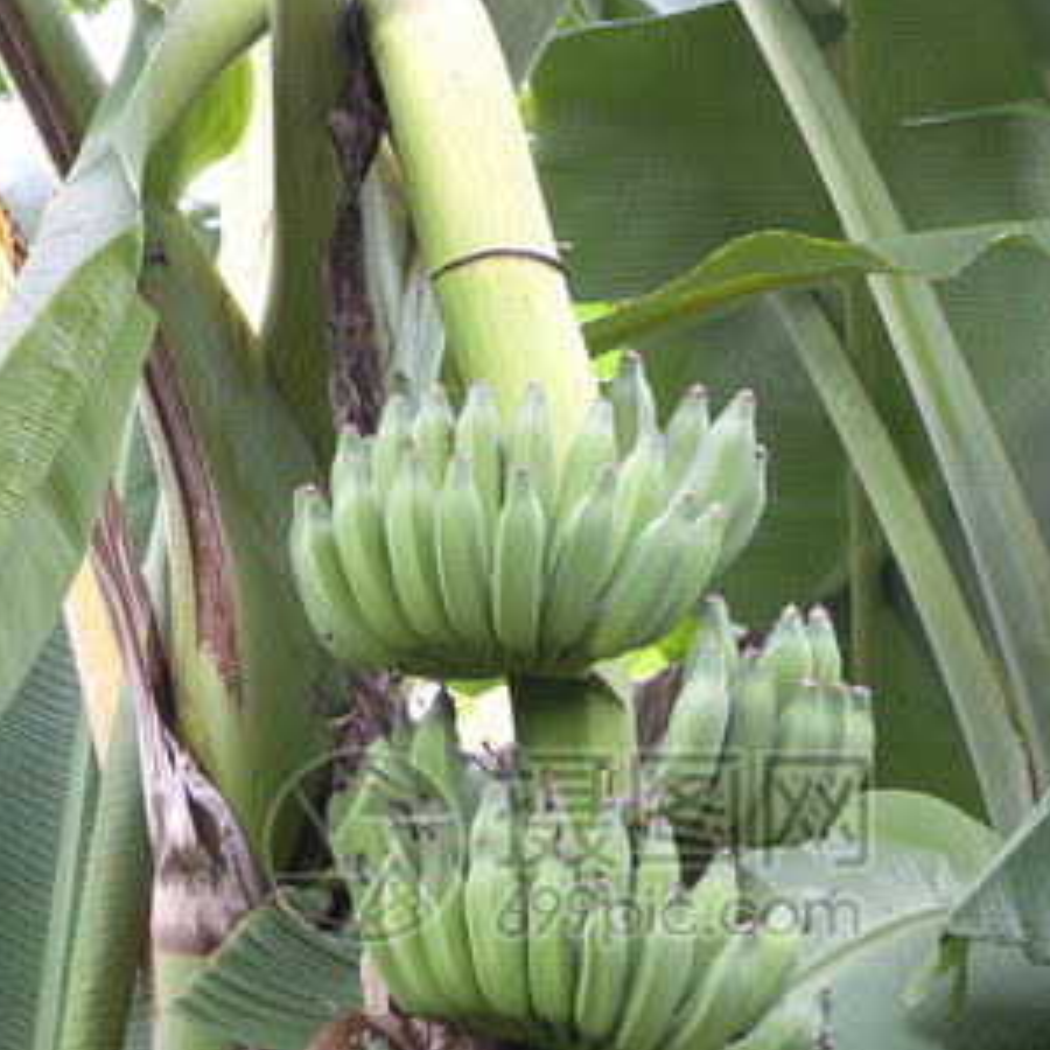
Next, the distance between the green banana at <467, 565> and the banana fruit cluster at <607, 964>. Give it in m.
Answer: The distance of the green banana at <467, 565> from the banana fruit cluster at <607, 964> is about 0.23 m.
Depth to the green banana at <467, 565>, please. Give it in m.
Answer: The range from the camera to the green banana at <467, 565> is 1.79 m.
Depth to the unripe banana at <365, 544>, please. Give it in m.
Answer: The scene depth at the unripe banana at <365, 544> is 1.83 m.
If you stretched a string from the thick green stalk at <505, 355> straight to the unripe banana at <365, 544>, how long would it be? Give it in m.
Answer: The thick green stalk at <505, 355> and the unripe banana at <365, 544> are 0.13 m apart.
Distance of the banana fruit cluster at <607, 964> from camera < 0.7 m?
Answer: no
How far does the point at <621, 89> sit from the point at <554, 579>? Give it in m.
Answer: The point at <621, 89> lies at a distance from the point at <554, 579> of about 1.13 m.
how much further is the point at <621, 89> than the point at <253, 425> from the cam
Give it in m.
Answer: Behind the point at <253, 425>, at a greater camera distance, sits the point at <621, 89>, by 0.77 m.
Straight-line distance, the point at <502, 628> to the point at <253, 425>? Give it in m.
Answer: From the point at <502, 628> to the point at <253, 425> it is 0.31 m.
